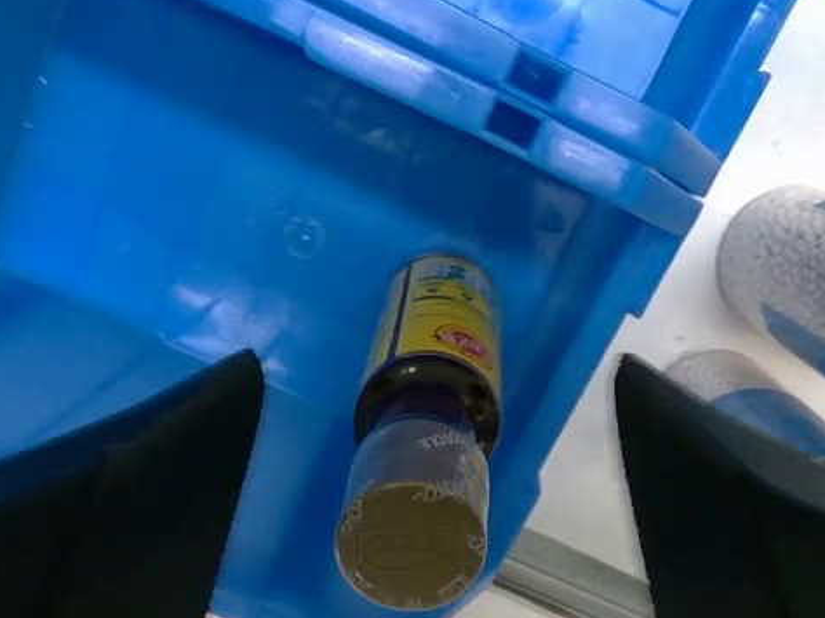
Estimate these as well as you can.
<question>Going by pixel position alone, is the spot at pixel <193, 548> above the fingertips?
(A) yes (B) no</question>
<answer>B</answer>
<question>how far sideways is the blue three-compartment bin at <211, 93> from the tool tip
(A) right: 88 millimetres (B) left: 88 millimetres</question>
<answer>B</answer>
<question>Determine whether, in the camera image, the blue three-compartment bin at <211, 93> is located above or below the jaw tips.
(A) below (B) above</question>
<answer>B</answer>
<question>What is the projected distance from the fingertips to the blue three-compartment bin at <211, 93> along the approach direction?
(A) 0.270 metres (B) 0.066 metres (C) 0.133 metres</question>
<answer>C</answer>
